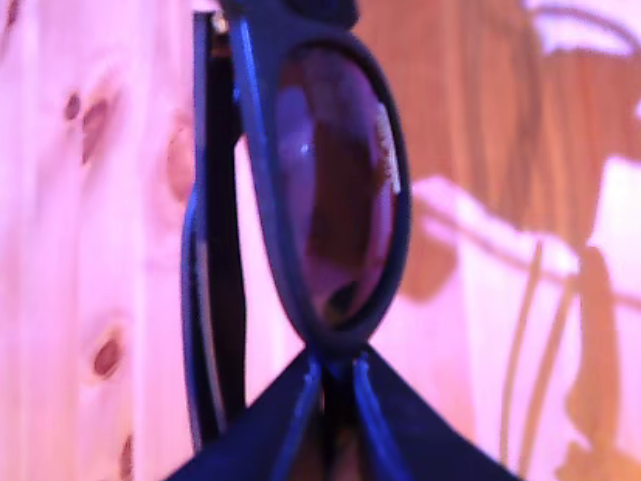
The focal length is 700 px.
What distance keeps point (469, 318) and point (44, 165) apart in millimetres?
292

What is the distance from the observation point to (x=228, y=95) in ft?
0.397

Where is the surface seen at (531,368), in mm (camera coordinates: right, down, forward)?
(72, 43, 242)

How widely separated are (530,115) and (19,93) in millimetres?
343

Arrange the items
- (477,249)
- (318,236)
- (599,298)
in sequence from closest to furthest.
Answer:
(318,236), (599,298), (477,249)

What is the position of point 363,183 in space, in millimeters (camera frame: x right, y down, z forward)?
(8, -10, 127)

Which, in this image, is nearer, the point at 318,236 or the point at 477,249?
the point at 318,236

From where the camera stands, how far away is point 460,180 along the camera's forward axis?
0.263 meters

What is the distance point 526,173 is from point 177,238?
0.180 metres

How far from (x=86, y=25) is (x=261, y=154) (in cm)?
35.8

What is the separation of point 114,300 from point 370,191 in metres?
0.281

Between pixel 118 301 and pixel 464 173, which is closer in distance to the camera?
pixel 464 173

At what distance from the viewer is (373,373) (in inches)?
4.62

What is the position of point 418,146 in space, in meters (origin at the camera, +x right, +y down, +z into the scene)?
(0.038, -0.037, 0.274)

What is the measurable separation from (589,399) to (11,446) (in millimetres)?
338

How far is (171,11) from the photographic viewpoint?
37.0cm

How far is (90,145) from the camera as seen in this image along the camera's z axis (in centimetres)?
40.3

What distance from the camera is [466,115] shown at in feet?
0.865

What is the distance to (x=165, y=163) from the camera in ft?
1.193

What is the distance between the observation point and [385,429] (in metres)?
0.098

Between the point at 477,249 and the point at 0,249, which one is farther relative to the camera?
the point at 0,249

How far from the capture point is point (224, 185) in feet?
0.406

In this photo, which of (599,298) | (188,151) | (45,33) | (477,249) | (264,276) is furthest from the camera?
(45,33)
